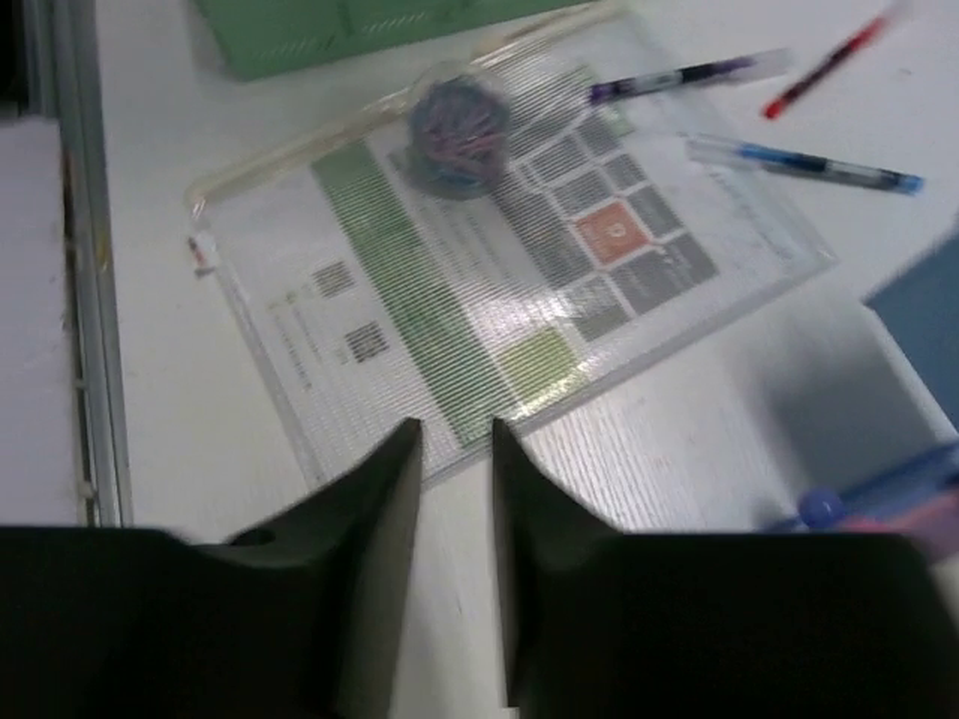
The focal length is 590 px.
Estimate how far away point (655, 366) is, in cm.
32.6
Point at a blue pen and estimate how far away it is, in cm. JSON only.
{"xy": [721, 150], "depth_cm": 36.9}
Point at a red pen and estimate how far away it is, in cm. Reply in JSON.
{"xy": [803, 89], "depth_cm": 38.2}
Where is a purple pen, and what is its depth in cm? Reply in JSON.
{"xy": [760, 66], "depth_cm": 39.1}
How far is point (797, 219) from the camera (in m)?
0.354
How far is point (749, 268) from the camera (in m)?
0.343
